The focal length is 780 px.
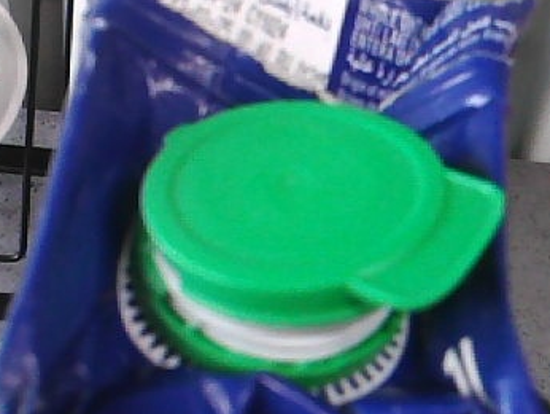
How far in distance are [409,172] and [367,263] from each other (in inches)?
0.45

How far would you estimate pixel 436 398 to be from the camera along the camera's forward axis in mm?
70

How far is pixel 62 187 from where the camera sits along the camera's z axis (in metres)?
0.069

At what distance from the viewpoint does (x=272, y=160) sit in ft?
0.244

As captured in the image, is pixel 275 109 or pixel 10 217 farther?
pixel 10 217

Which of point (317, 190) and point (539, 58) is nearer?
point (317, 190)

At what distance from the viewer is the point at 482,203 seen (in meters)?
0.072

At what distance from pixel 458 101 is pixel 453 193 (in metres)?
0.013

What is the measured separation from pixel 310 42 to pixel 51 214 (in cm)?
3.7

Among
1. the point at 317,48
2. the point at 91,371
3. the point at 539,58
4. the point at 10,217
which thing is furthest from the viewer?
the point at 539,58

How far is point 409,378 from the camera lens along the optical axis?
75mm

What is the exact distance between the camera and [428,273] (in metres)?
0.066

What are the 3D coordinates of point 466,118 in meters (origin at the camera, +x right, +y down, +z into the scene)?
(0.020, -0.009, 0.080)

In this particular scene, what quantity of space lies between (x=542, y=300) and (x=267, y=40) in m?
0.347

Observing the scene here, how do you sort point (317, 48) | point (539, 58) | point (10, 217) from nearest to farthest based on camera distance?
point (317, 48) < point (10, 217) < point (539, 58)

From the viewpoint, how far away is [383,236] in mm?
68

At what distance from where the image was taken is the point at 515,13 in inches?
3.28

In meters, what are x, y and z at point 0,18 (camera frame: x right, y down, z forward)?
(-0.104, -0.071, 0.296)

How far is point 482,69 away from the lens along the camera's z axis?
81 mm

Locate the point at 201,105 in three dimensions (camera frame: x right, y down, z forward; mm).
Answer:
(-8, -11, 83)

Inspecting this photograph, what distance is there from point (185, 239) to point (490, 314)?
2.9cm

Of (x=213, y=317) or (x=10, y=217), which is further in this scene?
(x=10, y=217)
